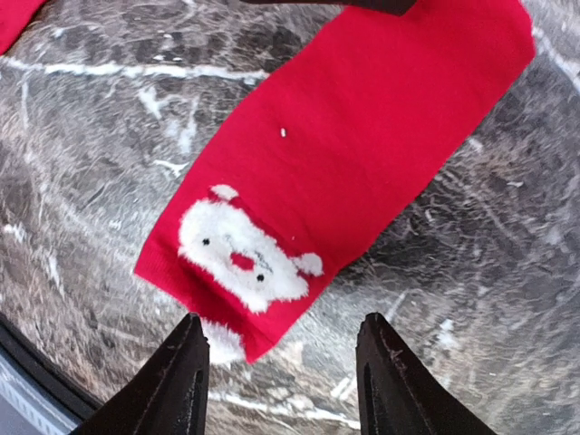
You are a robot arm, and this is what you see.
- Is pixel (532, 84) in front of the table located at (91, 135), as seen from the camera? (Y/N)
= Y
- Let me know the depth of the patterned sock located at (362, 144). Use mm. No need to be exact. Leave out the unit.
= 122
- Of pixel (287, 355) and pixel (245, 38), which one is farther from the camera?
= pixel (287, 355)
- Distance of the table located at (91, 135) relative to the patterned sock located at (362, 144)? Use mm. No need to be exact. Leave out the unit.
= 139
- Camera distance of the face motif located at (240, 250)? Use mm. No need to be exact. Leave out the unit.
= 135
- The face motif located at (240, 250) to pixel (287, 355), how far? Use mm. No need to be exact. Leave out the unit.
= 60
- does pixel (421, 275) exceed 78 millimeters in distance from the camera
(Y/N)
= Y
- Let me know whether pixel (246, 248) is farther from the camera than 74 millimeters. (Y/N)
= Y
